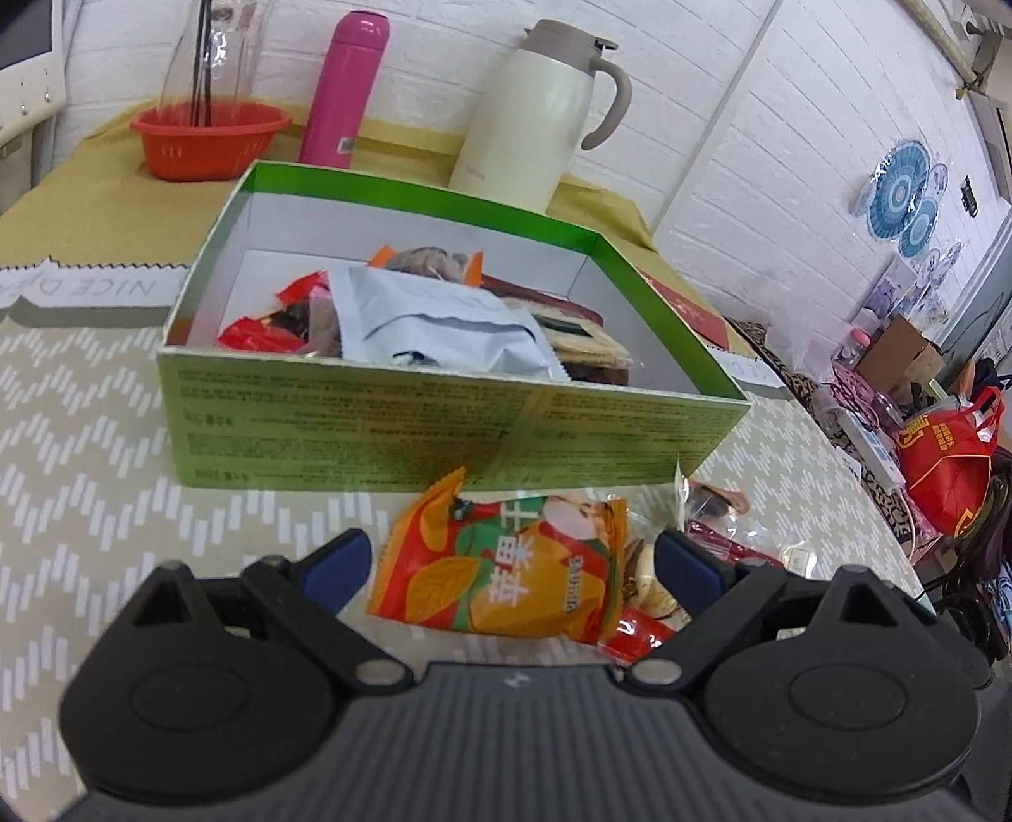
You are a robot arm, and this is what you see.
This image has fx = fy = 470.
Could the gripper sweep through the whole right half of the photo and hit the part of the green-rimmed white cardboard box at (251,420)?
No.
Would turning the camera to the right make the green-rimmed white cardboard box at (251,420) drift toward the edge of the frame?
Yes.
